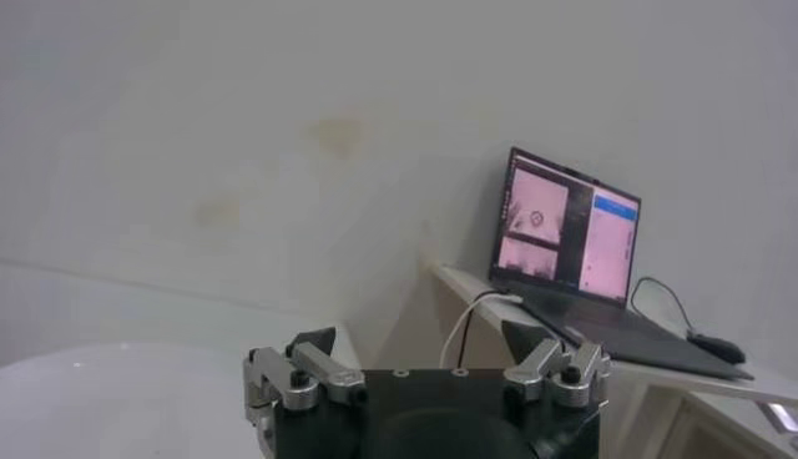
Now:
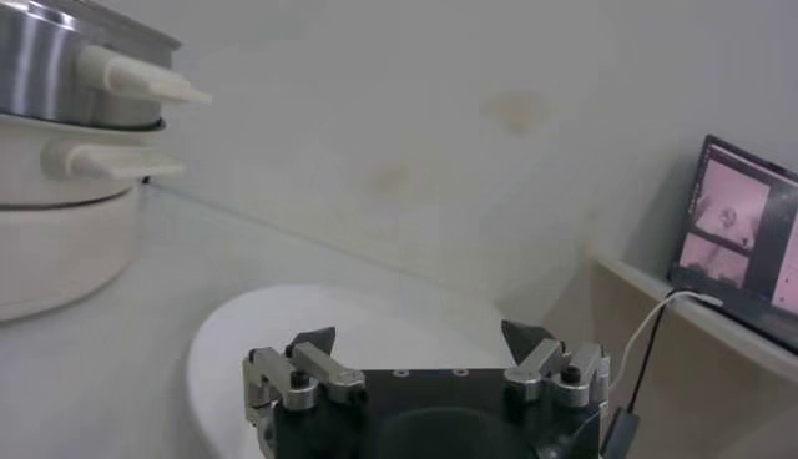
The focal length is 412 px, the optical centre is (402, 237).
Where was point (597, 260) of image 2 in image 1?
[433, 268]
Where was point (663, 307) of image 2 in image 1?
[471, 312]
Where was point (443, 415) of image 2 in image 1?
on the gripper
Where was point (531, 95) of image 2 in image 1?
[348, 119]
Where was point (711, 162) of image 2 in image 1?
[517, 171]
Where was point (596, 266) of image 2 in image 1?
[431, 275]
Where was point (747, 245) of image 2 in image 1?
[554, 240]
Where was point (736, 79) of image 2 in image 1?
[531, 96]
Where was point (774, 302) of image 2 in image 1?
[581, 287]
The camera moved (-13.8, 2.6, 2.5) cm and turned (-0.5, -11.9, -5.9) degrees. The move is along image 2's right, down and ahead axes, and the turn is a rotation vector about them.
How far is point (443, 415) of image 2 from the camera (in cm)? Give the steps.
Match in image 1: it moves with the camera, so can't triangulate
Estimated depth: about 13.7 cm
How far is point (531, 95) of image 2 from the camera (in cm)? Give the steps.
Match in image 1: (348, 119)
Lens distortion: small
With the camera's turn undone = (348, 119) rotated by (0.5, 11.9, 5.9) degrees = (446, 115)
Disparity in x = 446 - 531 = -85 px
Pixels from centre = 446 - 402 = 44 px
Depth = (focal length * move right - pixels from centre * move ahead) / disparity = (412 * (-13.8) - 44 * 2.5) / (-85) = (-5685.6 - 110) / (-85) = -5795.6 / (-85) = 68.2 cm
